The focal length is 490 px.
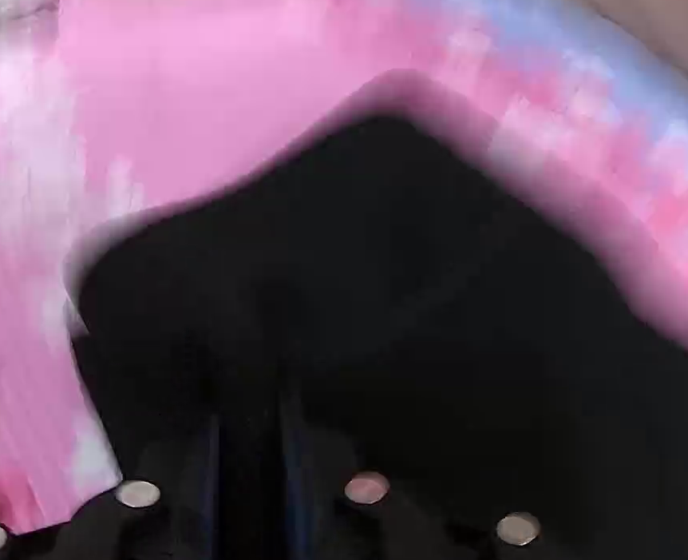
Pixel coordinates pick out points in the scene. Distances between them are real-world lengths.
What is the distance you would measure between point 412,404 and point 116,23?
0.40 m

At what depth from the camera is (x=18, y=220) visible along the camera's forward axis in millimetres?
188

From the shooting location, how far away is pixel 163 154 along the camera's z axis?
0.738 feet

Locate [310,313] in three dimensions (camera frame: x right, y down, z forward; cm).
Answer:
(-1.0, 1.0, 14.3)

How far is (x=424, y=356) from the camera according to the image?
0.456ft

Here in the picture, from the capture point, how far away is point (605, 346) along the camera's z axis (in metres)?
0.15

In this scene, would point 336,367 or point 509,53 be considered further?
point 509,53

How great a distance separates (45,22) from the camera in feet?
1.20

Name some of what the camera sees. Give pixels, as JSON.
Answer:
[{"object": "pants", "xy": [477, 299]}]

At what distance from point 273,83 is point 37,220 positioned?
0.529 ft

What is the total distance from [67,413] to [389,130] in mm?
158

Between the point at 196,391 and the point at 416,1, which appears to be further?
the point at 416,1

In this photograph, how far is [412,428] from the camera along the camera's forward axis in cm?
12.7

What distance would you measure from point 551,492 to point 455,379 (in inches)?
1.76

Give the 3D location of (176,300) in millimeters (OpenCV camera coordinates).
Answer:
(-50, 6, 142)

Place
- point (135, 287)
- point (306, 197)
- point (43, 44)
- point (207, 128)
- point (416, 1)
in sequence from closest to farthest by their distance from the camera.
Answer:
point (135, 287)
point (306, 197)
point (207, 128)
point (43, 44)
point (416, 1)

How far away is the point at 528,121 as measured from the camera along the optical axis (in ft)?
0.92

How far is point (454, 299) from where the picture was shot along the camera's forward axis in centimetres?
15.2
